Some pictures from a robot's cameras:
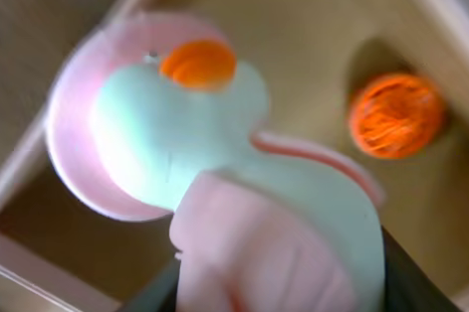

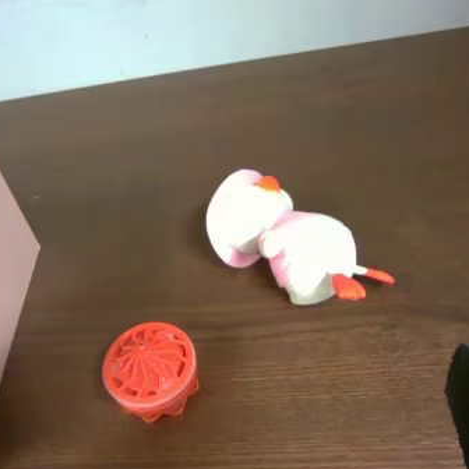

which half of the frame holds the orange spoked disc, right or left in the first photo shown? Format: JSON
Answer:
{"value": "right"}
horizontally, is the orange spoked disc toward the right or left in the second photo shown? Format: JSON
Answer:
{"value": "left"}
